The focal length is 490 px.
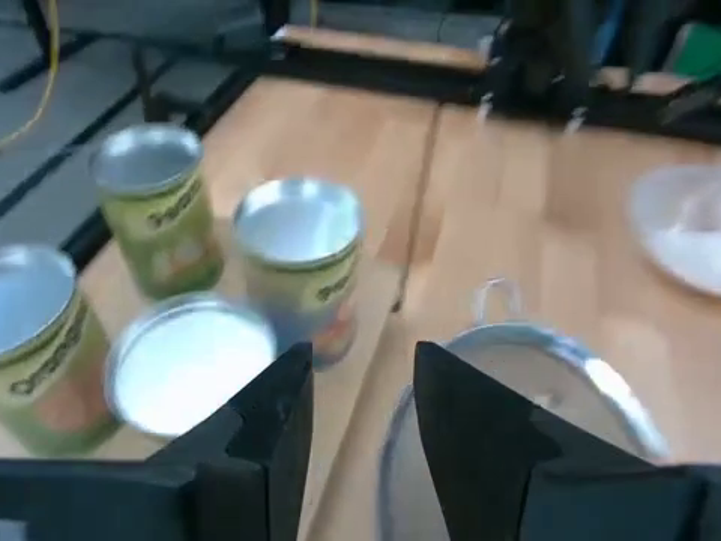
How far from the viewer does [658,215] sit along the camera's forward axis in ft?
1.506

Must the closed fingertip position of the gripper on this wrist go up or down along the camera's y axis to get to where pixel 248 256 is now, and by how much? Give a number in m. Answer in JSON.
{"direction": "up", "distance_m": 0.027}

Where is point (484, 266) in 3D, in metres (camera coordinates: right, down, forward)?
(0.108, -0.003, 0.442)

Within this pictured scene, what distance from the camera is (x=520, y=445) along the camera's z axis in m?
0.064

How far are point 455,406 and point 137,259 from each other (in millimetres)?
275

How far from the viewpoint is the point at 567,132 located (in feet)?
2.018

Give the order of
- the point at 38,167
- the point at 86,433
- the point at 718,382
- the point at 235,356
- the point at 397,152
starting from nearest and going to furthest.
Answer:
the point at 235,356 < the point at 86,433 < the point at 718,382 < the point at 397,152 < the point at 38,167

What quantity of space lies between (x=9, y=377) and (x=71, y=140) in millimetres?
2314

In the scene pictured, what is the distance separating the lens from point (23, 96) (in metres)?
2.345

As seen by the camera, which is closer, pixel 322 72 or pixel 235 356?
pixel 235 356

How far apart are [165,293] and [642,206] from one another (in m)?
0.401

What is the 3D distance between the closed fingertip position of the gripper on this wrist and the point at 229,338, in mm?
105

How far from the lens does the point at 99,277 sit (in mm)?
398

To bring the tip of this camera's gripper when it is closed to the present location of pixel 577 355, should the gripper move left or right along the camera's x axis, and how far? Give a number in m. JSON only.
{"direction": "right", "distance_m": 0.123}

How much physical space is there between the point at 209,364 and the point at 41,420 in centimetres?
10.3

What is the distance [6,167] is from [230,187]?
200.0 centimetres

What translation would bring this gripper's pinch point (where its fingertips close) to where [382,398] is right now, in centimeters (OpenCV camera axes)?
(1.4, 6.9, 23.1)

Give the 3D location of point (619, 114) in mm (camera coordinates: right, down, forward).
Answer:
(310, -187, 614)

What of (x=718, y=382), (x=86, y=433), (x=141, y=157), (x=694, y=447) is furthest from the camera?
(x=718, y=382)

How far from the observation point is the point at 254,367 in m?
0.190

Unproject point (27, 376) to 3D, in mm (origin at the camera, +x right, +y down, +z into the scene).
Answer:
(-145, 46, 198)

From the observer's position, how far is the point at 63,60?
104.73 inches

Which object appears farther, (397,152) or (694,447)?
(397,152)

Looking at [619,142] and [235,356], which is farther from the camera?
[619,142]

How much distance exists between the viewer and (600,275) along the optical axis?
444mm

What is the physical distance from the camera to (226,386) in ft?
0.601
